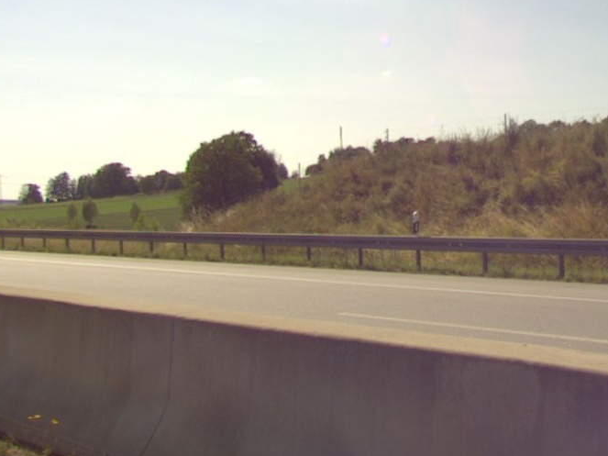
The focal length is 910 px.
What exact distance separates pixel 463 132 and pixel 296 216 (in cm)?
669

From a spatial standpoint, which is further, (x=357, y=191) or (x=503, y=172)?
(x=357, y=191)

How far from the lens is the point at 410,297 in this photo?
47.2 feet

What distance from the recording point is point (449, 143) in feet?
99.8

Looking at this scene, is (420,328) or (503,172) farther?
(503,172)

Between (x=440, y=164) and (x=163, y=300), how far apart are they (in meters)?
17.6

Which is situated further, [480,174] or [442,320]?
[480,174]

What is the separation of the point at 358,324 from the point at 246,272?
11.3 m

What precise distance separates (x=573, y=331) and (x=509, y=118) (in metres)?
19.7

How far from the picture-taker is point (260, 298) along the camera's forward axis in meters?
15.0

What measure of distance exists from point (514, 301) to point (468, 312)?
1618 mm

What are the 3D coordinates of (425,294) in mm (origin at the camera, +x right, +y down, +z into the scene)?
(2010, 1063, 14999)

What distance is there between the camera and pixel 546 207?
80.3ft

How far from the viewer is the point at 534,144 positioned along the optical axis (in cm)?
2788

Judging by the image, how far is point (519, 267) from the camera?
19.1 m

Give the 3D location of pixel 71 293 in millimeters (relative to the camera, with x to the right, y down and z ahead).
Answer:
(-3912, 1087, 16954)

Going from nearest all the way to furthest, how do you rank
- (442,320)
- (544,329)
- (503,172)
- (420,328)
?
(544,329)
(420,328)
(442,320)
(503,172)

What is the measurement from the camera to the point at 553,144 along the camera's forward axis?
89.0 feet

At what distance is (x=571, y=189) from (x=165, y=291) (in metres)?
12.0

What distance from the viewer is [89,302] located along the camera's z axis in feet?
49.2

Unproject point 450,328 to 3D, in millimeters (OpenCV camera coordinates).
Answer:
(1655, 1105, 10187)

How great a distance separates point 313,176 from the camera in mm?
35583

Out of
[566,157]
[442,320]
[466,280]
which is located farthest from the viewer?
[566,157]
